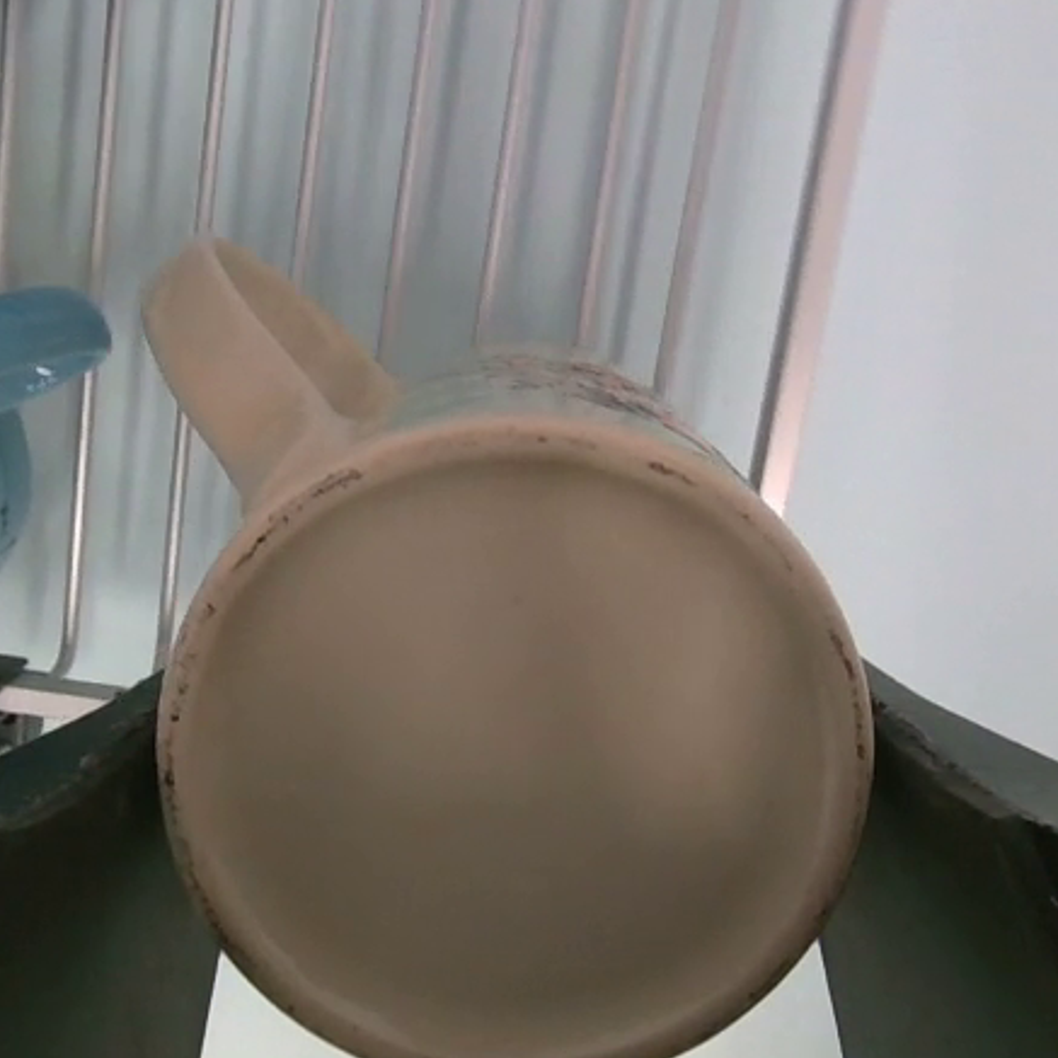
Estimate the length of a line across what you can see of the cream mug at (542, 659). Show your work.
True span ≈ 7.0 cm
Edges: (168, 670), (853, 650)
Apparent span = √((853 − 168)² + (670 − 650)²) = 685 px
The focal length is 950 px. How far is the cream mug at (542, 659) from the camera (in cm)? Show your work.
Distance from the camera = focal length × true span ÷ apparent span = 950 × 7.0 ÷ 685 = 9.7 cm
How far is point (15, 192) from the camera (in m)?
0.26
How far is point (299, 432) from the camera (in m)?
0.14
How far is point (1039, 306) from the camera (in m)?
0.29
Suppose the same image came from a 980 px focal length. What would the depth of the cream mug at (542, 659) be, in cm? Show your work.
Distance from the camera = focal length × true span ÷ apparent span = 980 × 7.0 ÷ 685 = 10.0 cm
